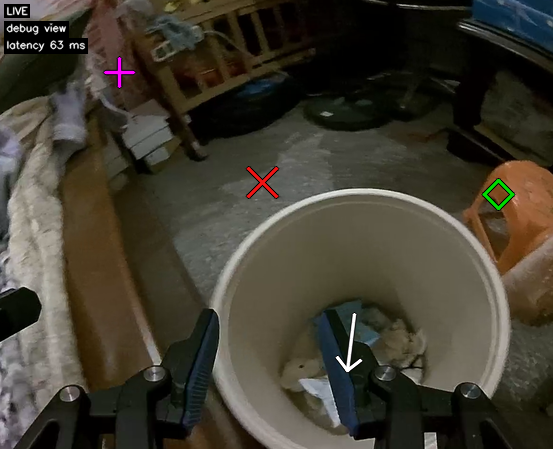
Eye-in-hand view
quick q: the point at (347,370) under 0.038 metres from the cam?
No
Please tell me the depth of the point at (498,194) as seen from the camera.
Approximately 0.498 metres
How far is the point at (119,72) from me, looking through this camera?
Approximately 1.144 metres
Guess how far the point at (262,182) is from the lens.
Approximately 0.908 metres
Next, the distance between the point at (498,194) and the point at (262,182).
Approximately 0.667 metres
